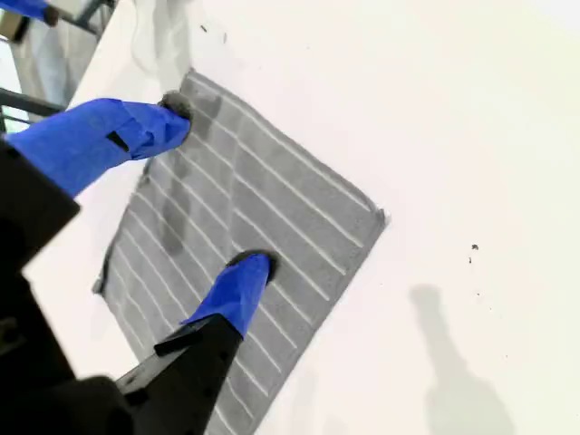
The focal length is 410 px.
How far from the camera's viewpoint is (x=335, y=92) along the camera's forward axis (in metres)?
0.311

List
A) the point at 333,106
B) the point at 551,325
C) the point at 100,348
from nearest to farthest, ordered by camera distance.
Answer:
1. the point at 551,325
2. the point at 333,106
3. the point at 100,348

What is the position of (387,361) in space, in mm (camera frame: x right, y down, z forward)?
(62, 95, 271)

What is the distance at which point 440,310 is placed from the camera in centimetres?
25.5

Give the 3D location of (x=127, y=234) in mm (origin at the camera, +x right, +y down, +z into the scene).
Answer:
(-175, 18, 433)

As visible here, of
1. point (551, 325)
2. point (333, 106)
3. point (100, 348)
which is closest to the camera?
point (551, 325)

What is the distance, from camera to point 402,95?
0.281 meters

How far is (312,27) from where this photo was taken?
33.7 centimetres

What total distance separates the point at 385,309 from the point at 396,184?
0.084m

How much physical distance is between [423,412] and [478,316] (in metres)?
0.070

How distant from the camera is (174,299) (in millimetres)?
382

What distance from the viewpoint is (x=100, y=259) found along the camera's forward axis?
0.461m

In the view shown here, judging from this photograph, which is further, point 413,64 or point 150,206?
point 150,206

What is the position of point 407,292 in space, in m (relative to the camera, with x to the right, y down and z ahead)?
(0.074, 0.049, 0.267)

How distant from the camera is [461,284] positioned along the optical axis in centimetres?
25.0

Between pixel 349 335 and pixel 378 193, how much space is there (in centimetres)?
10.1

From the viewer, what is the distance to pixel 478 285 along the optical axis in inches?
9.63

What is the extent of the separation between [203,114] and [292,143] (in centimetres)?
11.2

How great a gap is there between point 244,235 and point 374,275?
11.9cm

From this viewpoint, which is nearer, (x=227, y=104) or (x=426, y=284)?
(x=426, y=284)

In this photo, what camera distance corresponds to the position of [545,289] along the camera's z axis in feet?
0.739

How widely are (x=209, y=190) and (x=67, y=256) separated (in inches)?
9.97

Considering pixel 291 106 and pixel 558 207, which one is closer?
pixel 558 207
